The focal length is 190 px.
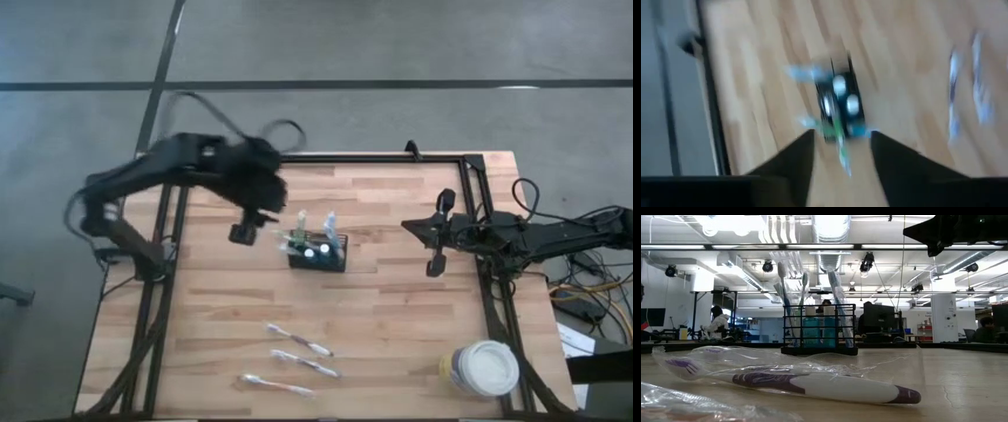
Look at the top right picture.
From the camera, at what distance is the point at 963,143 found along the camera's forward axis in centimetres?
39.9

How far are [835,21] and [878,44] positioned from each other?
0.14 m

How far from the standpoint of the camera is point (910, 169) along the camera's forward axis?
65 millimetres

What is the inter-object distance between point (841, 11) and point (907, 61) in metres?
0.23

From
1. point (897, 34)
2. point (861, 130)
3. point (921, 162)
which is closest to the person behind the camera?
point (921, 162)

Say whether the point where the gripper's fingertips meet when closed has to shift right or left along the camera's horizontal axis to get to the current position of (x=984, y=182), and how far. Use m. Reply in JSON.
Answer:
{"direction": "right", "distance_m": 0.023}

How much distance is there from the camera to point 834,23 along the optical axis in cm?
52.1

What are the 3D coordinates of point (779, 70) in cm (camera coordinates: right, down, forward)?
(-13.3, -9.9, 52.9)

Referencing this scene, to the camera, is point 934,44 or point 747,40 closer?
point 934,44

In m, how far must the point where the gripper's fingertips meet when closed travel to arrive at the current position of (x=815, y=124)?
0.37

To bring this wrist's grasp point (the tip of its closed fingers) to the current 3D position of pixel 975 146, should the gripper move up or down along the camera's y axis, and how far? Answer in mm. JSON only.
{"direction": "down", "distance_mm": 69}

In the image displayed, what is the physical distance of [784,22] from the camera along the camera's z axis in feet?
1.83

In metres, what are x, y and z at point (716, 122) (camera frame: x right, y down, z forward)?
(-0.297, 0.046, 0.499)

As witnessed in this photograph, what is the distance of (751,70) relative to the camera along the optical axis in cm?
54.7

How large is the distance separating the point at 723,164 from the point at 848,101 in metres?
0.37

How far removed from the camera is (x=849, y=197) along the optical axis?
0.43 meters

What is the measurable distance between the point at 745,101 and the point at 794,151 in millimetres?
501

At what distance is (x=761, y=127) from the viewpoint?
507 millimetres

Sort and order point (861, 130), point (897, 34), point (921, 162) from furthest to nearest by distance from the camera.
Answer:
point (897, 34), point (861, 130), point (921, 162)

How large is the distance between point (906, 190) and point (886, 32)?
48.8 cm

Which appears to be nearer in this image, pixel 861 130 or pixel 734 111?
pixel 861 130

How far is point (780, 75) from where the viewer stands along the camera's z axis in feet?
1.72

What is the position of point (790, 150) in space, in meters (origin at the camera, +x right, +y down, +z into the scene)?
(-0.015, 0.019, 0.078)

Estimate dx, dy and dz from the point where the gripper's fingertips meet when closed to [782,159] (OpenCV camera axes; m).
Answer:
(-0.027, 0.001, -0.040)

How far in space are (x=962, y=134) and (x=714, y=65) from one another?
67.1 cm

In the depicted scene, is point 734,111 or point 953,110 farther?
point 734,111

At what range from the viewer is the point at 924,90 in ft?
1.43
